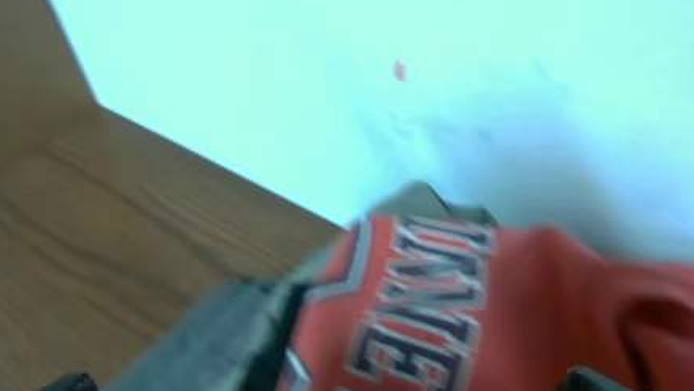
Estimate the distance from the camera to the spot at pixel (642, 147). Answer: The depth is 8.7 inches.
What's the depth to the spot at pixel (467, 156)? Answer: Approximately 11.1 inches.
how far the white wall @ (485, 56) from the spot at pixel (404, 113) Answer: roughly 2.5 inches
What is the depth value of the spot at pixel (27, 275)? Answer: I'd estimate 15.8 inches.
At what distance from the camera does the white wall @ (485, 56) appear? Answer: Its depth is about 9.3 inches.
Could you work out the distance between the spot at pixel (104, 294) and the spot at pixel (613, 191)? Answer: ~13.9 inches
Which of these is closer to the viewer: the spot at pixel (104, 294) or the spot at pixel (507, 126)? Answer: It's the spot at pixel (507, 126).
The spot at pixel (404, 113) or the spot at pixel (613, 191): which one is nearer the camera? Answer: The spot at pixel (613, 191) is nearer the lens.
